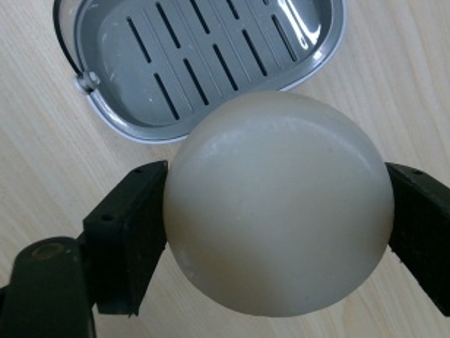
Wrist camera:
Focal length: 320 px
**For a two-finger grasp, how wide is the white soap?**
The true width of the white soap is 2.3 inches.

